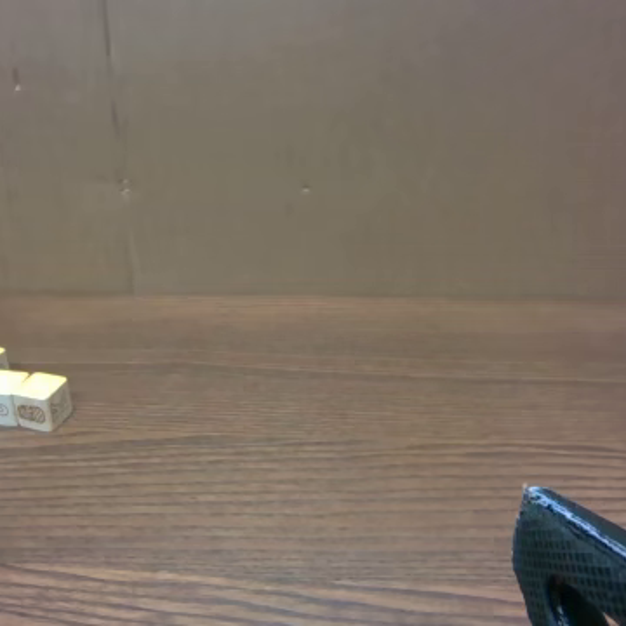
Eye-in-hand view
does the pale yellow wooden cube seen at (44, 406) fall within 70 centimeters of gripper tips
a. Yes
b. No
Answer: a
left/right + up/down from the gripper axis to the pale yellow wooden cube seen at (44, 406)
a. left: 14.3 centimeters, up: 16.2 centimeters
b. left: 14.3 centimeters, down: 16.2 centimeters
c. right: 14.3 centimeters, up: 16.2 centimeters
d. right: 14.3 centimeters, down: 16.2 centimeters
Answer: b
